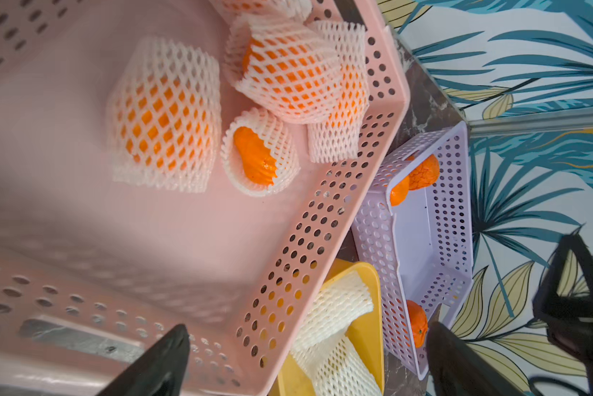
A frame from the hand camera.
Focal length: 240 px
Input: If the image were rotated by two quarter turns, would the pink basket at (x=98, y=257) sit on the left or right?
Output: right
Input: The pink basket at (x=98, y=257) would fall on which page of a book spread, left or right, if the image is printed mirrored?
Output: right
